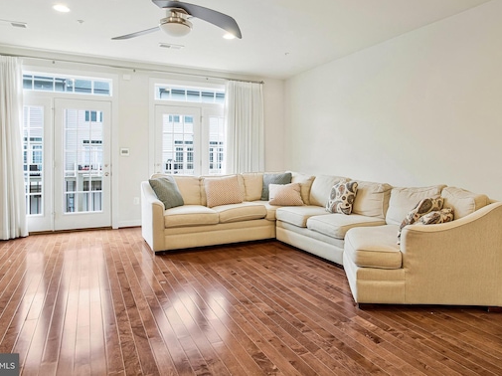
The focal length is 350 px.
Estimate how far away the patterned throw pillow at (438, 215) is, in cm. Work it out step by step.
Edge pixels: (417, 221), (454, 214)
Physical span: about 30.3 cm
Span in pixels = sqrt((454 - 417)^2 + (221 - 214)^2) = 38 px
Depth = focal length * physical span / span in pixels = 350 * 30.3 / 38 = 279.1 cm
